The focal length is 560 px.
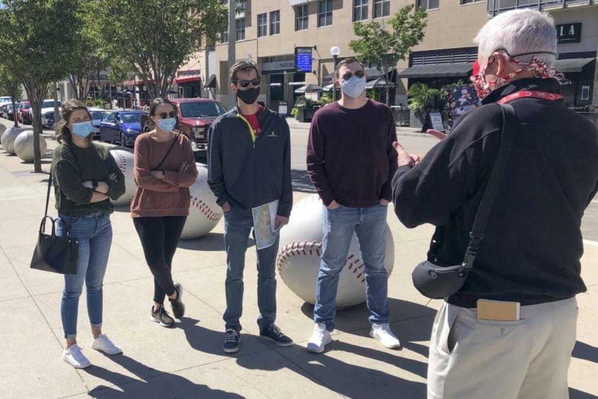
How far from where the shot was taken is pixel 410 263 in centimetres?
652

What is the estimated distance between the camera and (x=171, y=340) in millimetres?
4410

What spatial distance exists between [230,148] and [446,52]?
32342 mm

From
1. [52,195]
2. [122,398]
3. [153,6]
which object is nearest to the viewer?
[122,398]

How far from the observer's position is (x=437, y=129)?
3.19m

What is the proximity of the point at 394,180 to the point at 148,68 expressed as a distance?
12.7 m

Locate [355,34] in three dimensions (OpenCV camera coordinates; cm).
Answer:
(342, -1000, 3400)

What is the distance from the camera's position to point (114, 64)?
15.4m

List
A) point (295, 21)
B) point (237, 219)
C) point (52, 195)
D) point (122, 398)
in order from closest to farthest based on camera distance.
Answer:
point (122, 398) → point (237, 219) → point (52, 195) → point (295, 21)

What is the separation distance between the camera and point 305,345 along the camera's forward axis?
14.2ft

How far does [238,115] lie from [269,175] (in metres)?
0.50

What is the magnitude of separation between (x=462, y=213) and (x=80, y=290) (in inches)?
117

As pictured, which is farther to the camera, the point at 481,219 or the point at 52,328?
the point at 52,328

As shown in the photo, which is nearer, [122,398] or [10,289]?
[122,398]

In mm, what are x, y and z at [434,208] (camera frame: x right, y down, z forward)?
(493, 34, 2033)

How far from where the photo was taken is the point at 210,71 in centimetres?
5709

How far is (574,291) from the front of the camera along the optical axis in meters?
2.06

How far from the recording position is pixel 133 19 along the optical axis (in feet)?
41.7

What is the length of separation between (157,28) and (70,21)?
3057mm

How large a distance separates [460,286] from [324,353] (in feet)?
7.63

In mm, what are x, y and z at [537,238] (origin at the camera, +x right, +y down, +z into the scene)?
(840, 137, 1972)

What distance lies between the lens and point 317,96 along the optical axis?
104 feet

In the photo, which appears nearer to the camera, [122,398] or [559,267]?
[559,267]
